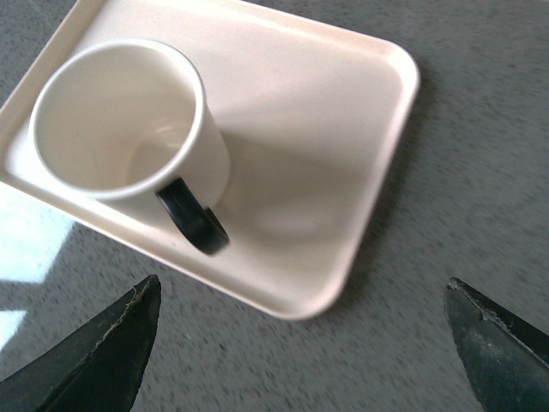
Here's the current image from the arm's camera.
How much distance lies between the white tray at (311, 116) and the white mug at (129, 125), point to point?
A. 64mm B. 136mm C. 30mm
B. 136mm
